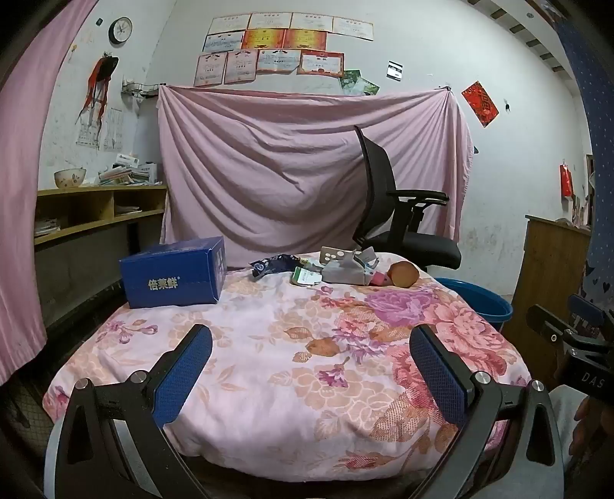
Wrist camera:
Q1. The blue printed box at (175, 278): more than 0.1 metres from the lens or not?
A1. Yes.

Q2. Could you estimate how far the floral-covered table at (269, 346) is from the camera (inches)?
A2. 9.3 inches.

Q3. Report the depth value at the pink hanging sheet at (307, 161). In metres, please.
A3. 1.183 metres.

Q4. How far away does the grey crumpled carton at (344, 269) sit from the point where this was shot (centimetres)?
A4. 41.3 centimetres.

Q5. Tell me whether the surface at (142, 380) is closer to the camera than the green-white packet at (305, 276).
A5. Yes.

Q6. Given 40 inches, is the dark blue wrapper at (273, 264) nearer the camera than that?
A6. Yes.

